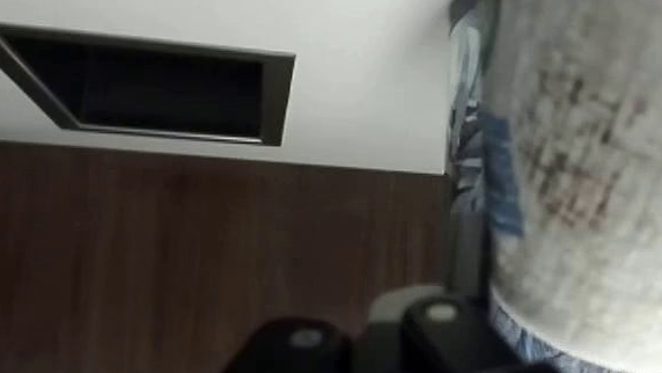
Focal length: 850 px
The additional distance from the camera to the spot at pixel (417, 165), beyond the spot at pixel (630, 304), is 74.6 centimeters.
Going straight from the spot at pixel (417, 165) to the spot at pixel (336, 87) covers 27.1 centimeters.
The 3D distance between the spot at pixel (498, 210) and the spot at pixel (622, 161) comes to 3.0 centimeters.
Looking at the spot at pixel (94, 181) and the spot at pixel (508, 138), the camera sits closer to the spot at pixel (508, 138).
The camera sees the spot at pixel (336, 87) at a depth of 60.9 centimeters.
